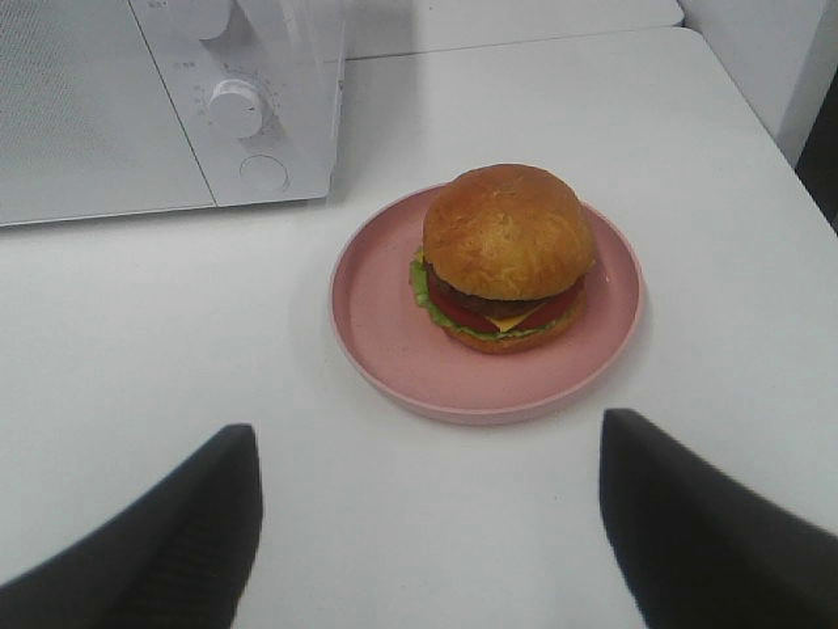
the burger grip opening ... 0.100 m
